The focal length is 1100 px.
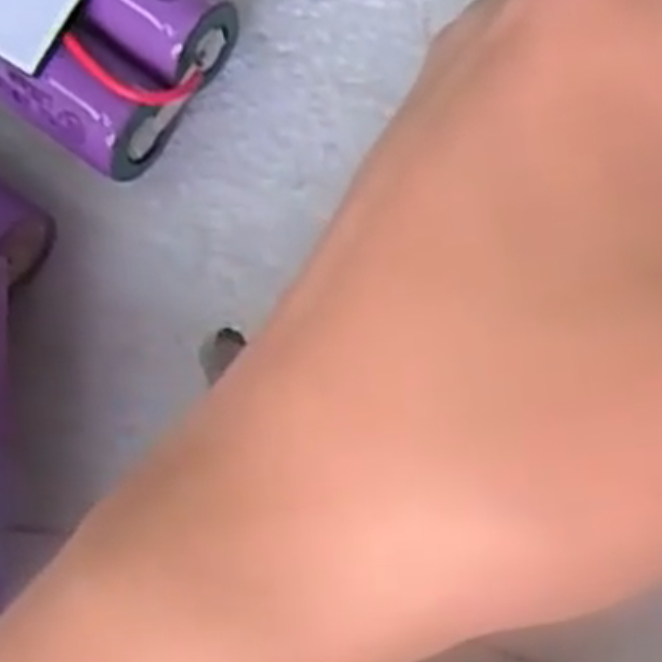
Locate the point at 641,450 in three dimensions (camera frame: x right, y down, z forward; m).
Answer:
(0.034, 0.013, 0.116)

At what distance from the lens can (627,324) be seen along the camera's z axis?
11.7cm

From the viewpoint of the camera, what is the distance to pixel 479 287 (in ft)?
0.386

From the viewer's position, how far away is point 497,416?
11.4cm

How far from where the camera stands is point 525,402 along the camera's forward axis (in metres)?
0.114

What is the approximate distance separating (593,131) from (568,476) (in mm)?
37

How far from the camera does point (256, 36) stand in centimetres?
21.1

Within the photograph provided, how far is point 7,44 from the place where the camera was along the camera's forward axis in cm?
19.5

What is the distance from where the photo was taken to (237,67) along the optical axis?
0.691ft

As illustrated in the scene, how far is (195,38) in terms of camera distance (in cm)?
19.7

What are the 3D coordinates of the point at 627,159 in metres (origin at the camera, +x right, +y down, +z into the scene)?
(0.032, -0.018, 0.121)

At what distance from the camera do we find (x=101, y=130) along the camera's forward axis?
196mm

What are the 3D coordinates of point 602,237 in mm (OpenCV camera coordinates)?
(29, -10, 119)
